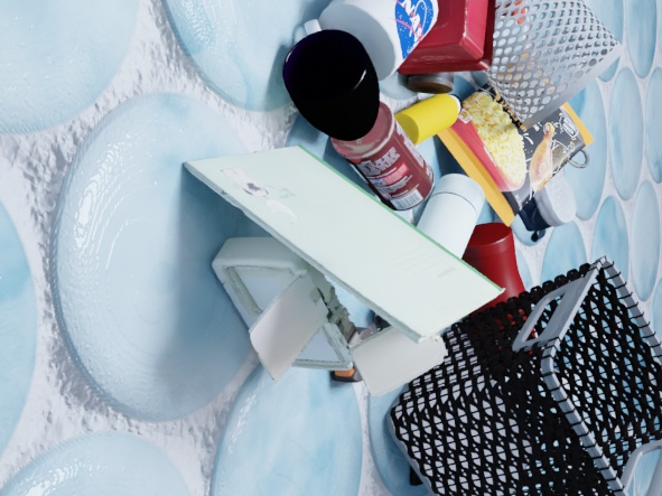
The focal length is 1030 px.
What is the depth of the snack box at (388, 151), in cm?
110.3
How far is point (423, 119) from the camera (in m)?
1.208
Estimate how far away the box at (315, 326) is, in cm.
87.4
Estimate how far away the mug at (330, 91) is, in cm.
100.9
